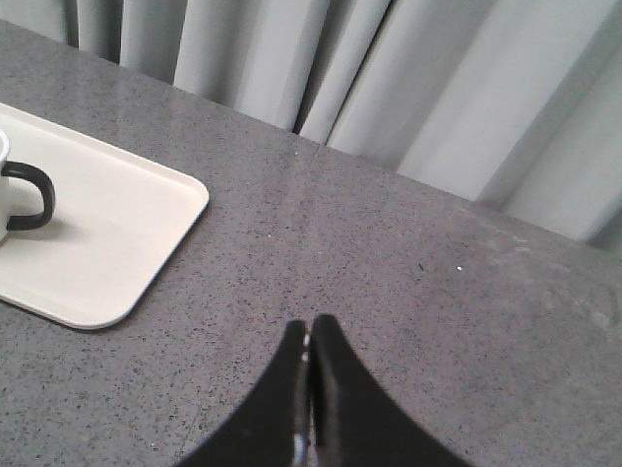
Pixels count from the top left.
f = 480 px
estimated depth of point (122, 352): 376mm
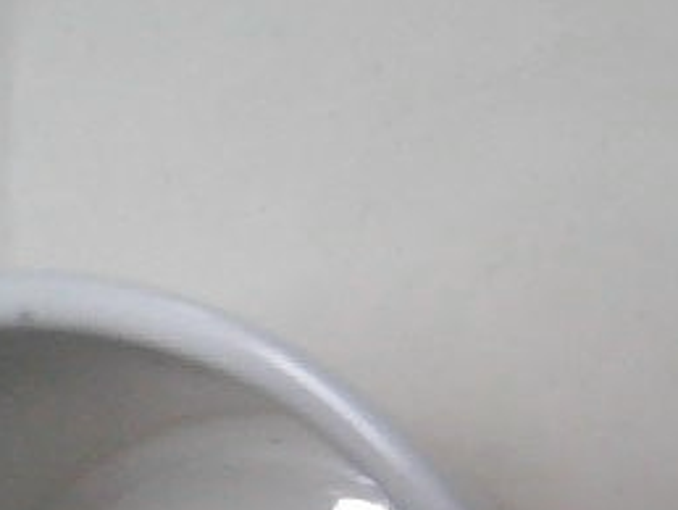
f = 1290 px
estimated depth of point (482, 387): 204mm
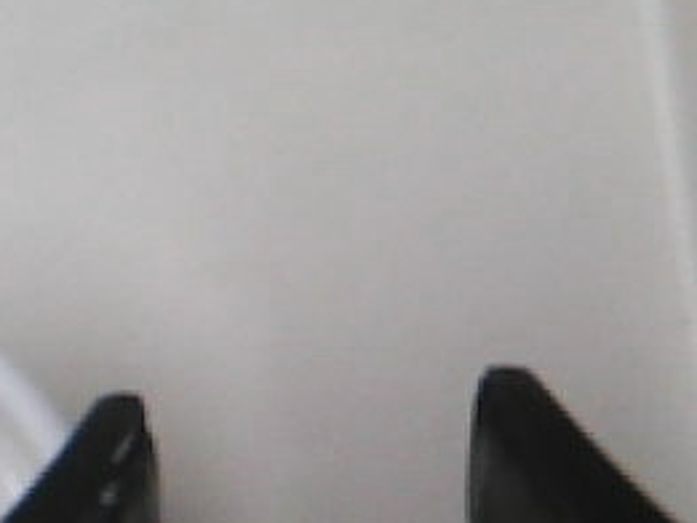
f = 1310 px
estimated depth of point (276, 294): 243mm
